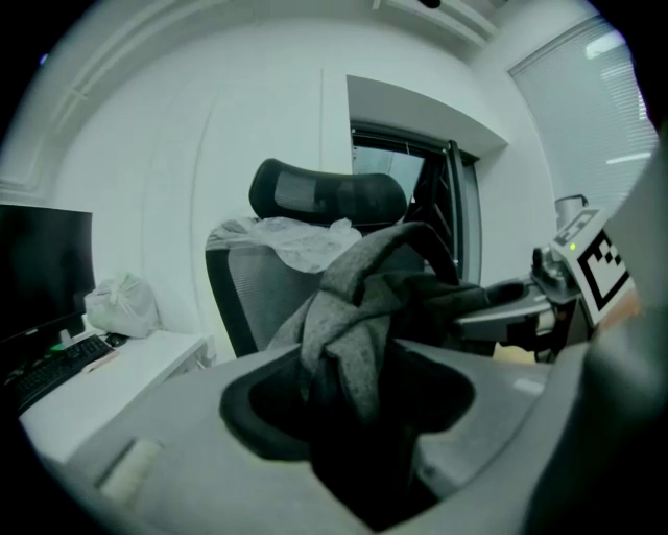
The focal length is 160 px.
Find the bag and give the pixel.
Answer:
(349,324)

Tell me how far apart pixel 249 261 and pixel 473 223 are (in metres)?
1.435

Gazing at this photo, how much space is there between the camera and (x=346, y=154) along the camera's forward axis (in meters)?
0.444

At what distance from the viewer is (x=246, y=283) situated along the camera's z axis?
0.272m

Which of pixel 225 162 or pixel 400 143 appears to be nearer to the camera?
pixel 225 162

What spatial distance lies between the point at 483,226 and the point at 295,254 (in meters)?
1.420

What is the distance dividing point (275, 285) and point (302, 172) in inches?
10.49

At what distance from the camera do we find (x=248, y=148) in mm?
421

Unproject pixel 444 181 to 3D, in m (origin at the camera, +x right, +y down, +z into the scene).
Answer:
(0.705, -0.568, 0.869)

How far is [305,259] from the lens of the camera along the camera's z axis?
0.297m

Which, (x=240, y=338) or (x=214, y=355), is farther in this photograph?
(x=214, y=355)

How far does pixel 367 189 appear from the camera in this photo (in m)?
0.367

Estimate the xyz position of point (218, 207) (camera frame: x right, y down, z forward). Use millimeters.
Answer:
(-397, -193, 431)

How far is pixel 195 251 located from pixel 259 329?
411 mm

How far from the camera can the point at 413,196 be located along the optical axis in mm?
1161

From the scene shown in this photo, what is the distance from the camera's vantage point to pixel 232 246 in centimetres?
25.6

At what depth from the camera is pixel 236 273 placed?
0.267 meters

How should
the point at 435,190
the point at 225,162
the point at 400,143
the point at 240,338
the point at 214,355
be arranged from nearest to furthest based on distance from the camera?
the point at 240,338 < the point at 225,162 < the point at 214,355 < the point at 400,143 < the point at 435,190
